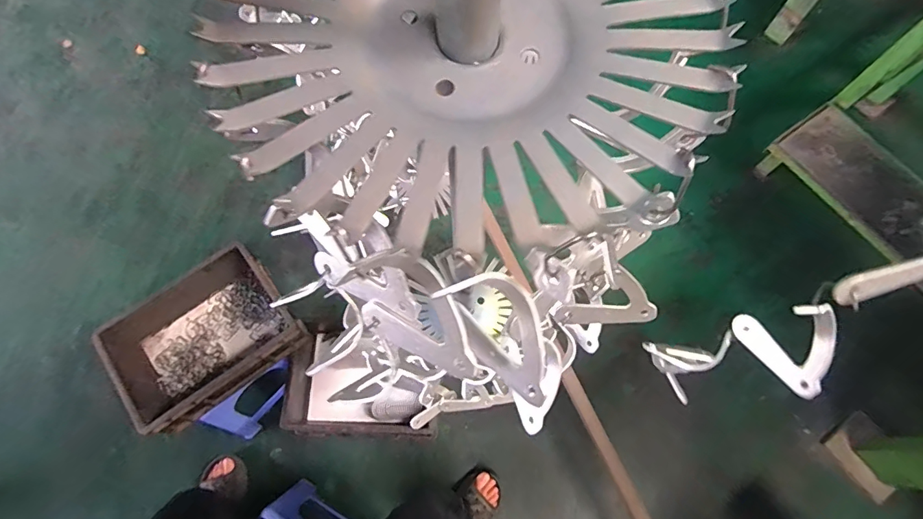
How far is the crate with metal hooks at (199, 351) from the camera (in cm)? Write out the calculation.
Endpoints: (116, 393), (278, 290)
Actual size ~ 40.9 cm
Size in pixels = sqrt((278 - 116)**2 + (393 - 290)**2) = 192 px
Focal length ~ 460 px
Distance from the camera = focal length * actual size / size in pixels = 460 * 40.9 / 192 = 98.0 cm
